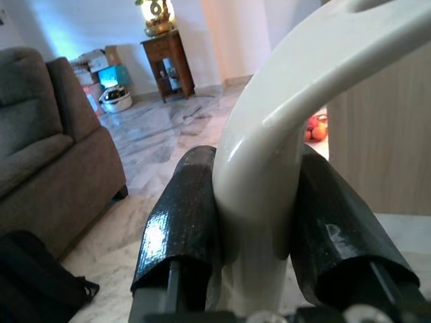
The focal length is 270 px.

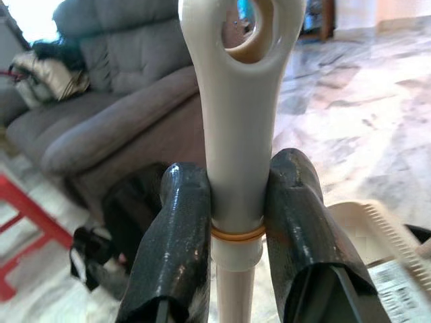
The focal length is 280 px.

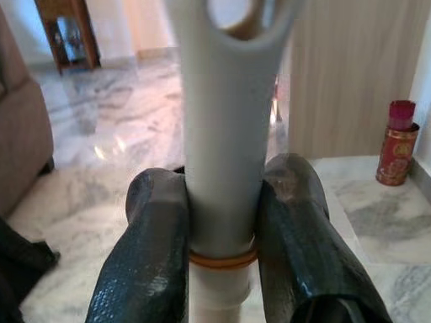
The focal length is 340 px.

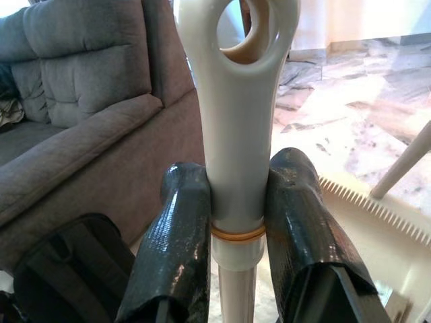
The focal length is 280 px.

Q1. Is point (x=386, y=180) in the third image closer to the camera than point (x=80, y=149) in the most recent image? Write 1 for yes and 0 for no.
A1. 0

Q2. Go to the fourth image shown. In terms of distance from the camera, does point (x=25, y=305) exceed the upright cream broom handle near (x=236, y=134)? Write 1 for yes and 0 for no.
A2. 1

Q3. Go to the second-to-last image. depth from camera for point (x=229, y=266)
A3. 9.2 centimetres.

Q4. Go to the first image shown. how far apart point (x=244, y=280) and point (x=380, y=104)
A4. 94.0 centimetres.

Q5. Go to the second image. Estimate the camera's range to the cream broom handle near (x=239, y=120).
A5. 7.2 centimetres.

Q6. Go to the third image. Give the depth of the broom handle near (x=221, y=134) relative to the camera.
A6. 7.6 centimetres.

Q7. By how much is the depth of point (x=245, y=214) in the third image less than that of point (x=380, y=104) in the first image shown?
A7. 76.3 centimetres.

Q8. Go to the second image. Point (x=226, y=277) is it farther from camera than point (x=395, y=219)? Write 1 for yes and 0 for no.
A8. 0

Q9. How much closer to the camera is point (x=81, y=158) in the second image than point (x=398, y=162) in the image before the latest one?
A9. 47.5 centimetres.

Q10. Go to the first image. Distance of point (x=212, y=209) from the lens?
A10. 6.8 centimetres.

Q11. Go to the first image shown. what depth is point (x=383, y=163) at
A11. 94.4 centimetres.

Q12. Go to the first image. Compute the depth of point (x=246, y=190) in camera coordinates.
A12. 6.2 centimetres.

